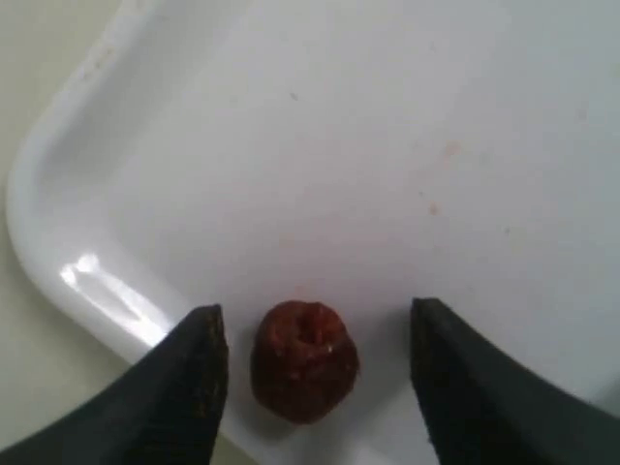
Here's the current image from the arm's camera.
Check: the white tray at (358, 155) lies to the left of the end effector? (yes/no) No
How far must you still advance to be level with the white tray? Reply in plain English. The axial distance from the jaws to the white tray is 0.019 meters.
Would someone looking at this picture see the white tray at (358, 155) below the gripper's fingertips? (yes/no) No.
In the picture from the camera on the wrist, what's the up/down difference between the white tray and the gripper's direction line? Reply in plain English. In tool coordinates, the vertical delta from the gripper's pointing axis to the white tray is 0.042 meters up.
